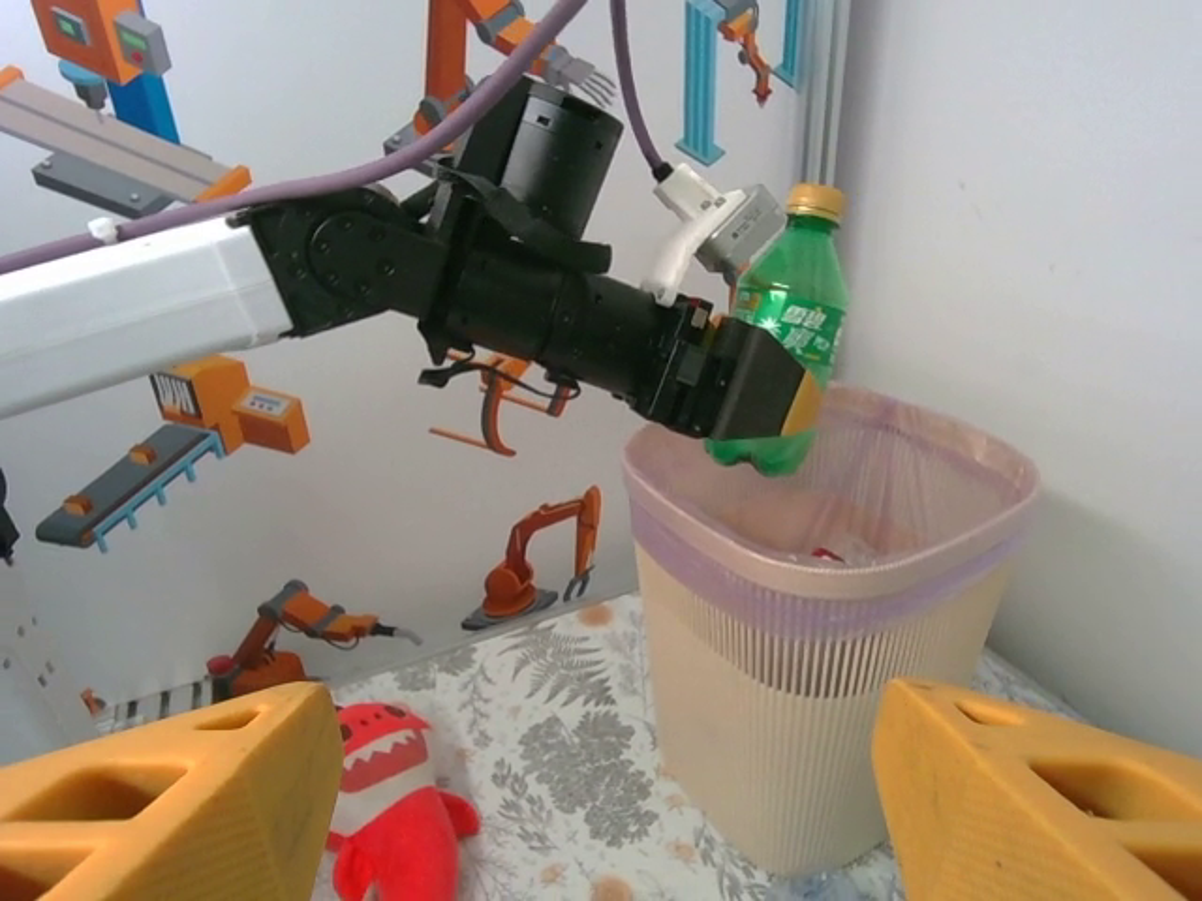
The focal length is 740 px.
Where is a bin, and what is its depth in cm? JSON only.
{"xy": [827, 620], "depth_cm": 42.0}
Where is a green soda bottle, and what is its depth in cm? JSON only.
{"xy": [799, 301], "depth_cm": 39.1}
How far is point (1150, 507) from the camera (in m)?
0.629
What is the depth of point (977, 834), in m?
0.070
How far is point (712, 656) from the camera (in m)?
0.494
